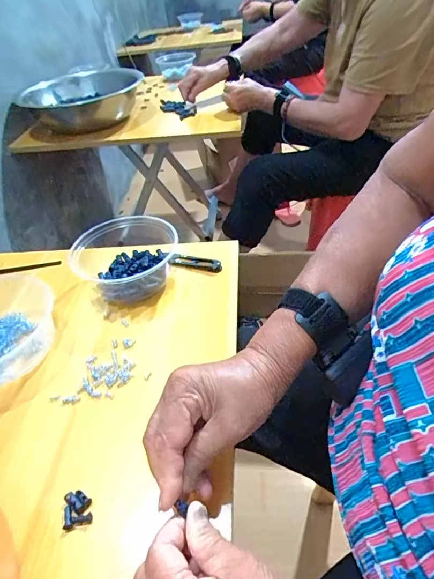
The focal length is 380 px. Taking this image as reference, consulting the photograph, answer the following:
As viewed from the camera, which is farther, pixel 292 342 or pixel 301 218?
pixel 301 218

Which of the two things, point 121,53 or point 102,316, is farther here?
point 121,53

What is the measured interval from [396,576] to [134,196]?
66.07 inches

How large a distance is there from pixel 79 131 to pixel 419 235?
95.2cm

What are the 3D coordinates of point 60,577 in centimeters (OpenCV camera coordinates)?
(-11.5, 21.2, 28.3)

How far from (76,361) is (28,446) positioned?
96mm

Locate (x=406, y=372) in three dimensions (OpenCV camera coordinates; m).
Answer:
(0.106, 0.046, 0.214)

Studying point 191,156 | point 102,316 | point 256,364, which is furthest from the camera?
point 191,156

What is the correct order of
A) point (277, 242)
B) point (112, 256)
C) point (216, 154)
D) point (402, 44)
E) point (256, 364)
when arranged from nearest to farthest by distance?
point (256, 364), point (112, 256), point (402, 44), point (277, 242), point (216, 154)

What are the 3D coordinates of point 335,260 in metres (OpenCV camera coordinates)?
(0.099, -0.024, 0.322)

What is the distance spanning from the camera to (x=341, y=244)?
1.064 ft

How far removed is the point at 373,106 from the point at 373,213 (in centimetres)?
69.5

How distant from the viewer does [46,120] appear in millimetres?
933

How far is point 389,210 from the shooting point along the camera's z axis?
1.035 ft

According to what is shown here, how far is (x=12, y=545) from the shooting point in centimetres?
30.0

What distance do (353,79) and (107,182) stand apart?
0.98 meters

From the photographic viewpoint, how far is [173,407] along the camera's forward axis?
27.7 centimetres

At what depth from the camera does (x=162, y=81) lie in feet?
4.22

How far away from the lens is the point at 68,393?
396 mm

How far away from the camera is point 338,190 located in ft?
3.44

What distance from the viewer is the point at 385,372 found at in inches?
9.61

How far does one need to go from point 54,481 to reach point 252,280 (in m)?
0.72
